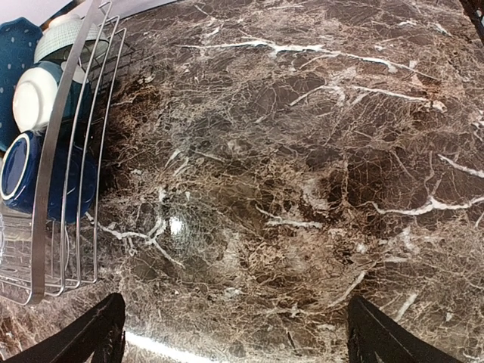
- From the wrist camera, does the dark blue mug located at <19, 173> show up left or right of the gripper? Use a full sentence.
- To line up with the dark blue mug located at <19, 173>, the gripper must shift left.
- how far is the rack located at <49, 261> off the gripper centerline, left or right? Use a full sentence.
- The off-center distance of the rack from the gripper centerline is 26.4 cm to the left.
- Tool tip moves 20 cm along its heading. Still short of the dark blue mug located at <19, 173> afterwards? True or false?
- False
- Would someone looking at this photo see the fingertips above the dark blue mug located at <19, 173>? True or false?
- False.
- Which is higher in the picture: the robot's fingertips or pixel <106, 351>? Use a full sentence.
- The robot's fingertips are higher in the picture.
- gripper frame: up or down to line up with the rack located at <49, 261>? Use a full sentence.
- In the end effector's frame, the vertical direction toward the rack located at <49, 261> is down.
